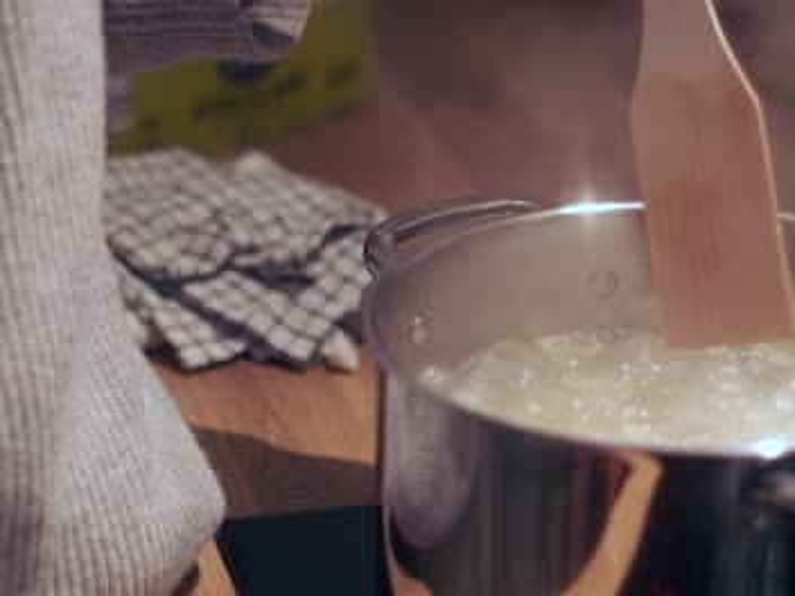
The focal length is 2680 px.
Has the checkered kitchen towel got more than 500 mm of space between it and the camera?
A) No
B) Yes
-> B)
Find the depth of the pot rim.
A) 503 mm
B) 867 mm
-> B)
How far from the camera would you say the spot at (534, 497) is?
A) 897 mm
B) 435 mm
-> A)
Find the distance between the spot at (23, 143) and the camera.
A) 95 mm
B) 201 mm
C) 425 mm
D) 900 mm
-> D)
